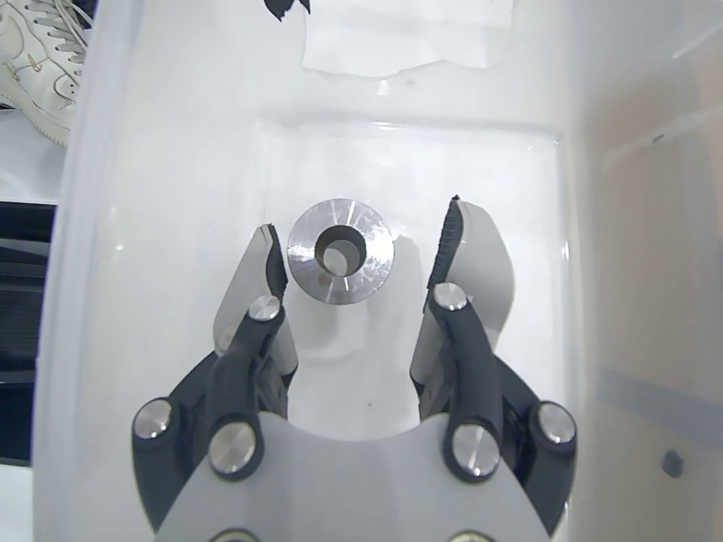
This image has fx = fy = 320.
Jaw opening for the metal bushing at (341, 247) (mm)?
It's about 37 millimetres across.
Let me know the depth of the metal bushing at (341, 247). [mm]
Estimated at 120 millimetres.
